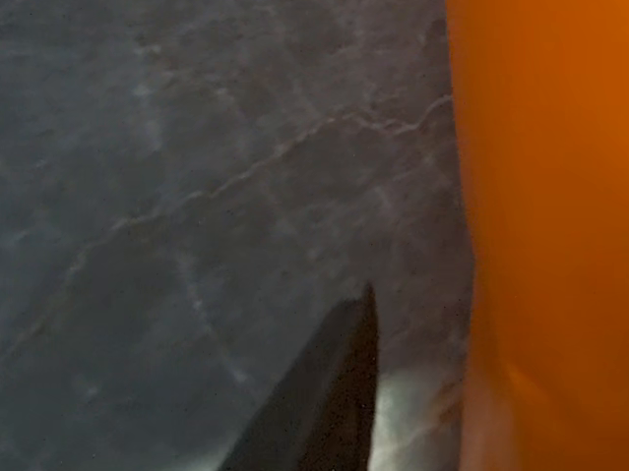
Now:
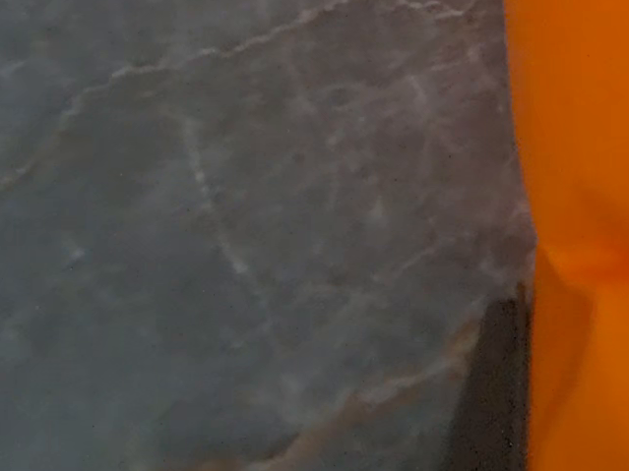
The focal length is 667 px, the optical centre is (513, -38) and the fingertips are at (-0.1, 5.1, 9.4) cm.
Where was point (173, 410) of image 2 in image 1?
out of view
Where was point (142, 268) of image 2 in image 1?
[152, 393]
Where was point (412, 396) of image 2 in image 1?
[399, 459]
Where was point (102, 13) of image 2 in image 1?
[96, 175]
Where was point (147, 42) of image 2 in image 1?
[139, 195]
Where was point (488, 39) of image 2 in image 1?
[441, 146]
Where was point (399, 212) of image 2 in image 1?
[375, 306]
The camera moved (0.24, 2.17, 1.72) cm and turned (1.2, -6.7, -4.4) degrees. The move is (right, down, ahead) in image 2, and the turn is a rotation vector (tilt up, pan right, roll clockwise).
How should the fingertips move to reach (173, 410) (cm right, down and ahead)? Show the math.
Match in image 1: out of view, so can't triangulate
Depth ≈ 9.1 cm
Right of the camera ≈ -4.7 cm
Down from the camera ≈ 5.7 cm
Offset = (right, down, depth) - fingertips = (-4.7, 5.7, 9.1) - (-0.1, 5.1, 9.4) = (-4.6, 0.6, -0.3) cm
Between the fingers? maybe
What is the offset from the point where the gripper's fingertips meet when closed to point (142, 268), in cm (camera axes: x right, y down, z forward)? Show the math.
Match in image 1: (152, 393)
Lens distortion: small, but non-square pixels can throw off triangulation
Depth ≈ 9.1 cm
Right of the camera ≈ -5.1 cm
Down from the camera ≈ 3.9 cm
Offset = (right, down, depth) - fingertips = (-5.1, 3.9, 9.1) - (-0.1, 5.1, 9.4) = (-5.0, -1.2, -0.3) cm
Between the fingers? no
